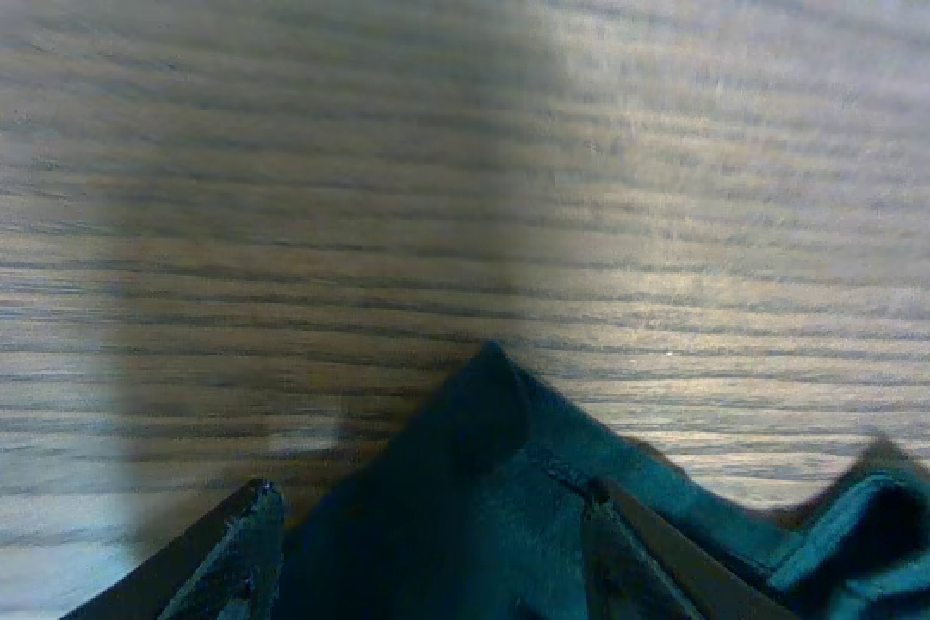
Would you need to slide right to line up with the garment seen at (476, 531)? yes
Give me the range from the camera to the garment seen at (476, 531). A rough figure will do. 12 centimeters
